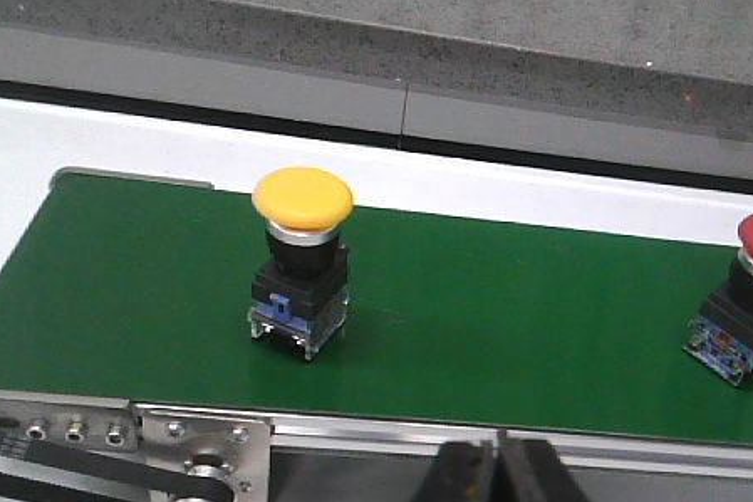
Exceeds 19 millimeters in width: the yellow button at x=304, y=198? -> yes
